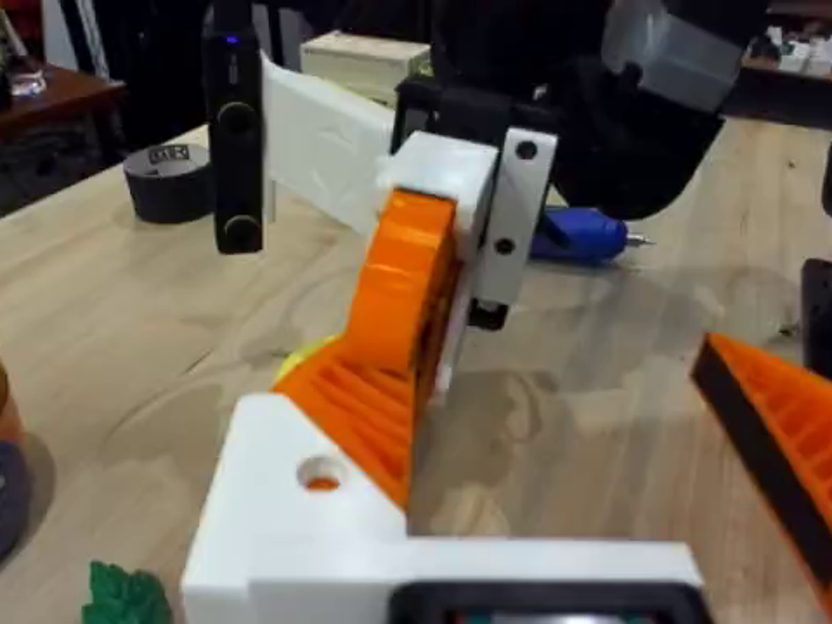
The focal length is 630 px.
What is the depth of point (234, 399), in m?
0.416
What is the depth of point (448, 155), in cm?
21.6
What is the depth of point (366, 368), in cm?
17.8
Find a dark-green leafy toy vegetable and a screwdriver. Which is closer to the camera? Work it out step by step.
Dark-green leafy toy vegetable: at (127, 595), depth ~ 27.8 cm
Screwdriver: at (598, 236), depth ~ 52.7 cm
Compare the depths: 27.8 < 52.7
Closer: dark-green leafy toy vegetable
